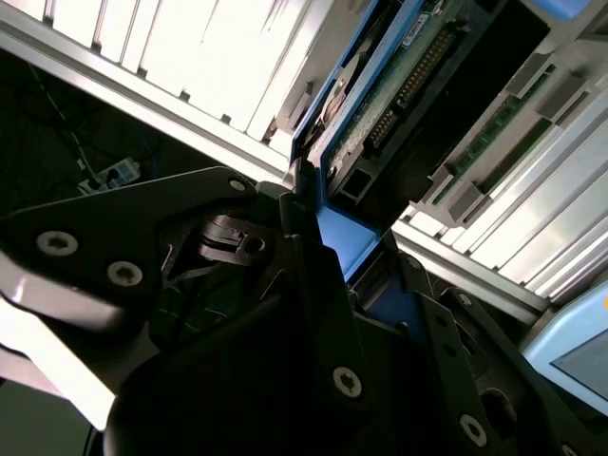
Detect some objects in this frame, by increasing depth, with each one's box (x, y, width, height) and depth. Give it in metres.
green circuit board: [330, 0, 136, 169], 0.119 m
green circuit board: [432, 66, 123, 139], 0.295 m
white power strip: [78, 158, 63, 37], 1.260 m

